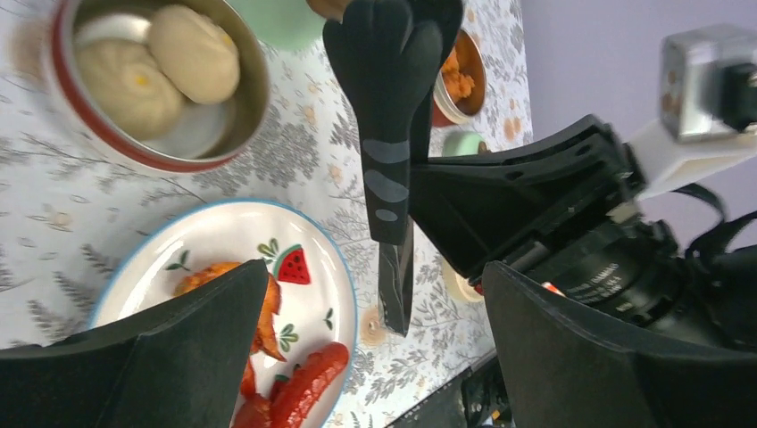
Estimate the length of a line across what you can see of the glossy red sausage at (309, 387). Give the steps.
Physical span ≈ 2.7 cm
Opposite edges: (293, 375), (320, 395)
Span in the image = √((320 - 293)² + (395 - 375)²) = 34 px
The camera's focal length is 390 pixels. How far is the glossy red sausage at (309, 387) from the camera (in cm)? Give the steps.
Distance from the camera = focal length × physical span / span in the image = 390 × 2.7 / 34 = 31.0 cm
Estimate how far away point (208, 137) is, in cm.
27.2
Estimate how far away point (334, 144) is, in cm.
37.2
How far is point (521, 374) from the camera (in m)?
0.109
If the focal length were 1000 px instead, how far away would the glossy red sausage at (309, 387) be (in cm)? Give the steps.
Distance from the camera = focal length × physical span / span in the image = 1000 × 2.7 / 34 = 79.4 cm
